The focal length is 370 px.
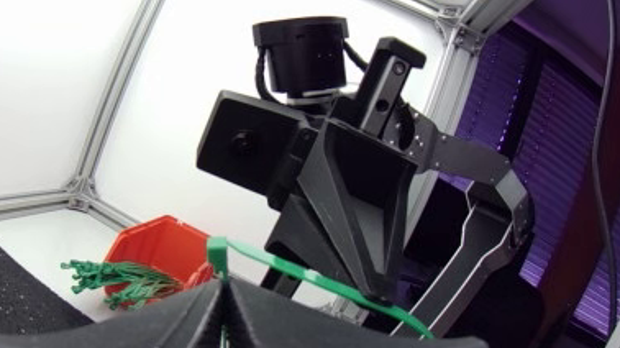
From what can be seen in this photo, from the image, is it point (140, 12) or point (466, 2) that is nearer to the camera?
point (466, 2)

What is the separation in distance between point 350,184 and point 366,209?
0.013m

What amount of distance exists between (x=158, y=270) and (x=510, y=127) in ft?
8.347

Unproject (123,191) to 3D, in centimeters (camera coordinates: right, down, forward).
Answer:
(-45.9, 4.2, 83.9)

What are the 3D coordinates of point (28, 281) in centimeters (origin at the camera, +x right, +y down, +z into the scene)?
(-41.8, 16.6, 42.8)

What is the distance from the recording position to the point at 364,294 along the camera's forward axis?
10.7 centimetres

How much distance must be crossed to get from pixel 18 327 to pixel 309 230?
0.440 metres

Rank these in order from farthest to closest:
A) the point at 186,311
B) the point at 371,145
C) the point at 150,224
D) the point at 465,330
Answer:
1. the point at 465,330
2. the point at 150,224
3. the point at 371,145
4. the point at 186,311

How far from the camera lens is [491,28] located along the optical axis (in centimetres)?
67.5

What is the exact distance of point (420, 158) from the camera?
0.291 metres

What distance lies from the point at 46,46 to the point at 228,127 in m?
0.633

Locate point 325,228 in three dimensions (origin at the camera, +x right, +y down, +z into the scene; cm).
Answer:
(0.6, 2.0, 13.6)

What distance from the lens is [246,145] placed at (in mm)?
195

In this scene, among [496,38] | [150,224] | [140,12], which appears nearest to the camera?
[150,224]

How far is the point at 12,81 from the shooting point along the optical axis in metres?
0.507

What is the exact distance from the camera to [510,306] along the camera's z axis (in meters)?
1.216

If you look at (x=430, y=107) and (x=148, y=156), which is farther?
(x=148, y=156)

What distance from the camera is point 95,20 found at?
26.35 inches

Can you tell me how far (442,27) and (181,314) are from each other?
84.1 cm

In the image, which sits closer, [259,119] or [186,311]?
[186,311]

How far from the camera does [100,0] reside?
2.148ft

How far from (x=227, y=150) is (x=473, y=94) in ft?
8.598

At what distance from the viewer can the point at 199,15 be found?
2.664ft
